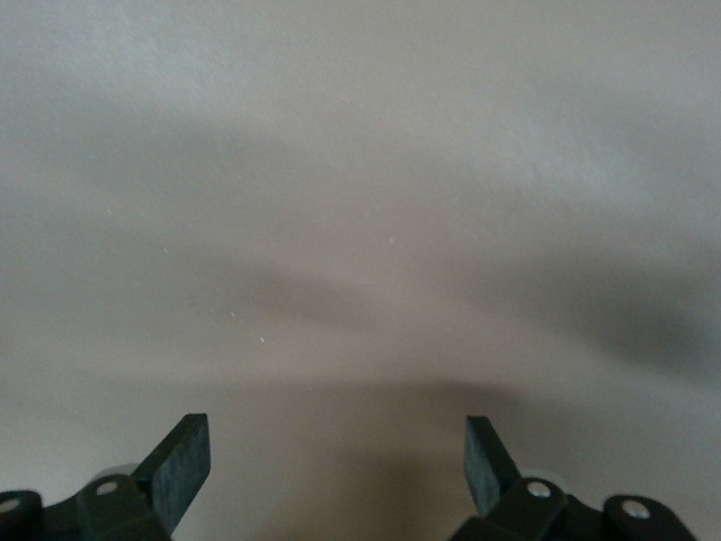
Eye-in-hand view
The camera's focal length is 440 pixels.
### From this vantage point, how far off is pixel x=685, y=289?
278 millimeters.

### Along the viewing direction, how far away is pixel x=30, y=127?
267 millimeters.

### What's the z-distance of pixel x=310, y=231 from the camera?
277 millimeters.

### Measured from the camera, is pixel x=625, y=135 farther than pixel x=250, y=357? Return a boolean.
False

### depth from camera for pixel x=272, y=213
275 millimeters.

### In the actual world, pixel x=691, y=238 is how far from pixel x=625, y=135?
78 millimeters.

